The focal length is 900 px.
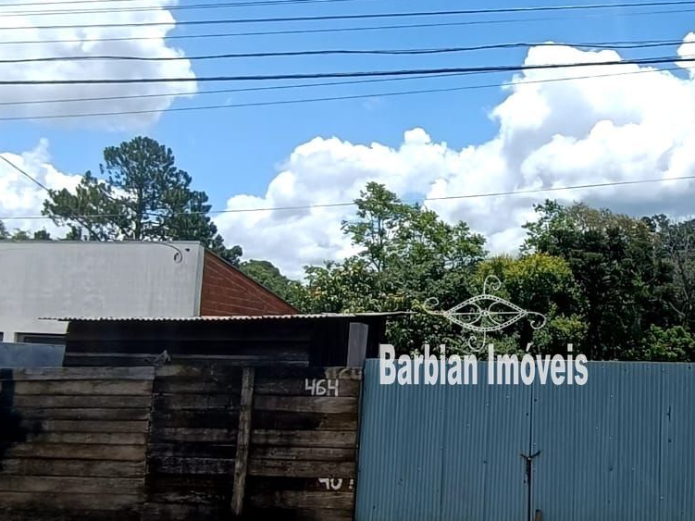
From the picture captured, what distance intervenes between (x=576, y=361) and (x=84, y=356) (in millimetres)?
7445

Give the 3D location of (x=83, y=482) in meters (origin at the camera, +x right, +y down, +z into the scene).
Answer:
(-3.43, 2.94, 12.16)

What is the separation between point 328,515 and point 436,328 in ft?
32.7

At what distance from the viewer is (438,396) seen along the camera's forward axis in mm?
10849

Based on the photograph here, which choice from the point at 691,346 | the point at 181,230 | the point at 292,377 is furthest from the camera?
the point at 181,230

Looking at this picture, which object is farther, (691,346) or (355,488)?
(691,346)

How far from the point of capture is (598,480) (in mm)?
9953

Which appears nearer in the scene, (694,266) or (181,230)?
(694,266)

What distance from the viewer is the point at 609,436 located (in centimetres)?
1002

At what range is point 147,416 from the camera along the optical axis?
12065 mm

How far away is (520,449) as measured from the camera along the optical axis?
10346 millimetres

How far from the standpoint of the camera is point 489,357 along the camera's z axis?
11.0 meters

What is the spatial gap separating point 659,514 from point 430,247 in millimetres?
20153

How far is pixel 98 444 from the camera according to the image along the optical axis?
40.0ft

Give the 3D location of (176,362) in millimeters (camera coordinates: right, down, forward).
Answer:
(-2295, 1404, 12564)

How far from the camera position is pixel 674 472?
31.7ft

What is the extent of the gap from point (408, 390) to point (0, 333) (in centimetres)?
1110

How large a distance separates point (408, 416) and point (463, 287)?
41.6 ft

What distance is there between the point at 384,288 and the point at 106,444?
1431 cm

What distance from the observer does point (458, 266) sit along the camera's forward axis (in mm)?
28945

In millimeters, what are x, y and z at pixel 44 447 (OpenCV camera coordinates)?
(-4013, 2528, 12500)

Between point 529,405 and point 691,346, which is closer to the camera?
point 529,405

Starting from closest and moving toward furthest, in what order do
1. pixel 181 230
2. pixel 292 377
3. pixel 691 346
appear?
pixel 292 377 < pixel 691 346 < pixel 181 230
